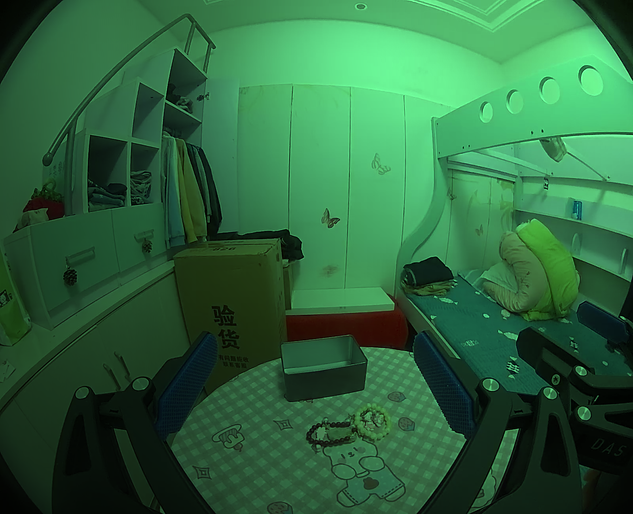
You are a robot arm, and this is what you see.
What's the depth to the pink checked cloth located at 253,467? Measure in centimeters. 24cm
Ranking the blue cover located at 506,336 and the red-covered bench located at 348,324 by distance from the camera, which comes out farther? the red-covered bench
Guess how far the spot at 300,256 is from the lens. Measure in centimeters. 157cm
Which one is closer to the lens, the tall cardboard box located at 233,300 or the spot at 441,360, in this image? the spot at 441,360
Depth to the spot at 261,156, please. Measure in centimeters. 152cm
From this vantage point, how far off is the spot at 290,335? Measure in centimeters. 145cm
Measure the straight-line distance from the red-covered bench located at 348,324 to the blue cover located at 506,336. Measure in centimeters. 93cm
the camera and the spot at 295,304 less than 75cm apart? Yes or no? no
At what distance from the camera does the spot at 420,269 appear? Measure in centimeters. 154cm
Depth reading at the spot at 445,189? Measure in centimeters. 158cm
